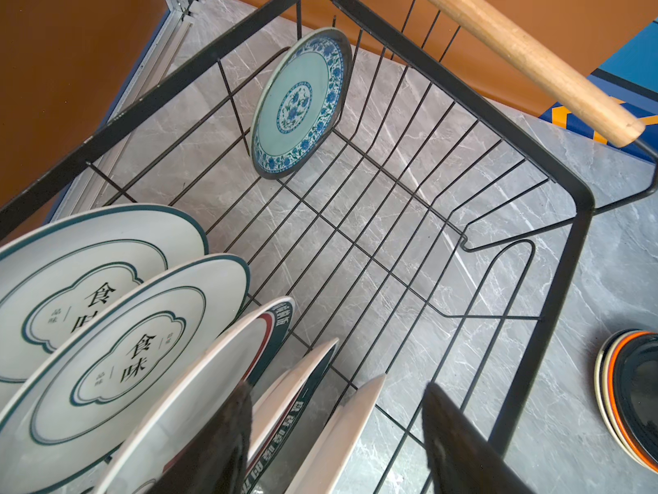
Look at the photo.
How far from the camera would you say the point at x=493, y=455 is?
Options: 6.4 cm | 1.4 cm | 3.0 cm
6.4 cm
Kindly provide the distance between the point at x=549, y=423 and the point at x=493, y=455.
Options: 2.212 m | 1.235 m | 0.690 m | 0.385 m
0.385 m
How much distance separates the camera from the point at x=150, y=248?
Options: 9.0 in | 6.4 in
9.0 in
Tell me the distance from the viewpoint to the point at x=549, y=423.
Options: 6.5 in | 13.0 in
13.0 in
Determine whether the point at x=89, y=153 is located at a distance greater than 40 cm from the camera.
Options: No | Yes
No
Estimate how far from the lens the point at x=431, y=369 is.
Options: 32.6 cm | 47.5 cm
32.6 cm
